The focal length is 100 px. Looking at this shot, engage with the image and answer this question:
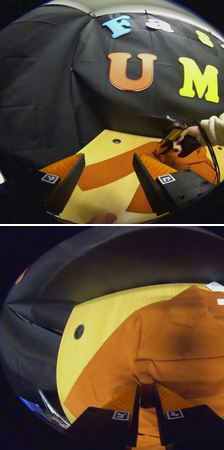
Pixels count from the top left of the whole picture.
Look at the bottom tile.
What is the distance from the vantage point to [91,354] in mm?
259

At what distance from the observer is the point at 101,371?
211 mm

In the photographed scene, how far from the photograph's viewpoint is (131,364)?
0.168 metres

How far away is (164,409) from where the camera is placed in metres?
0.058

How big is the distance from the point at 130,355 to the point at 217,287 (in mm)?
272

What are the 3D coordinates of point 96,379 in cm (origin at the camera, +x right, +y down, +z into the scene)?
(-4.2, 10.6, 21.1)

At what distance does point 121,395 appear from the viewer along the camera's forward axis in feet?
0.332

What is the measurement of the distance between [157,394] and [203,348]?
10.3cm

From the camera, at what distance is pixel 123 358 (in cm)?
18.5

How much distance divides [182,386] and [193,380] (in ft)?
0.063

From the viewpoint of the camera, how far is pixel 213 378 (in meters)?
0.072

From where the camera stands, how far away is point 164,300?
7.20 inches

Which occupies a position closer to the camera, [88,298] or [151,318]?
[151,318]

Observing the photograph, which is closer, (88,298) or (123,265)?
(123,265)

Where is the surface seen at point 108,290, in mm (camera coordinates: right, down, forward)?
(-21, -167, 284)

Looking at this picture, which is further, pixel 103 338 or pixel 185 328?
pixel 103 338

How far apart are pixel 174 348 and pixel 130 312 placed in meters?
0.140
